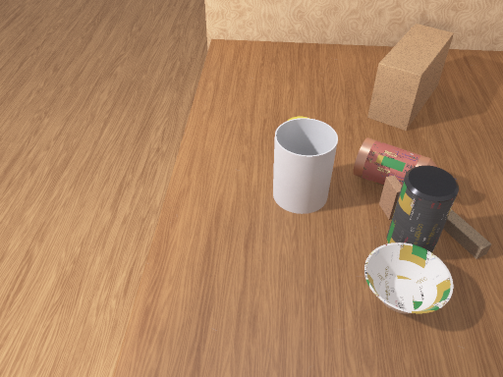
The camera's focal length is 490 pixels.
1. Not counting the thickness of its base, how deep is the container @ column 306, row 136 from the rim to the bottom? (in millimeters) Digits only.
109
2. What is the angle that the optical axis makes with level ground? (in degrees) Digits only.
43
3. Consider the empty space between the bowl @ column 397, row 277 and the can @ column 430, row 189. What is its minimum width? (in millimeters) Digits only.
4
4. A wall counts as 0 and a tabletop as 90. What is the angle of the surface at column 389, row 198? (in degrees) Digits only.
1
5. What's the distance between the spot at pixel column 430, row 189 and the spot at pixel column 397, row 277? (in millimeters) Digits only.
128
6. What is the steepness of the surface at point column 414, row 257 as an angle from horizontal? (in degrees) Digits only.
58
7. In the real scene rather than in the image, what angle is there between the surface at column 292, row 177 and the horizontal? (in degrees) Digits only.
89
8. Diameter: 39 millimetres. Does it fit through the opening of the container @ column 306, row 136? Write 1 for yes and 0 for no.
1
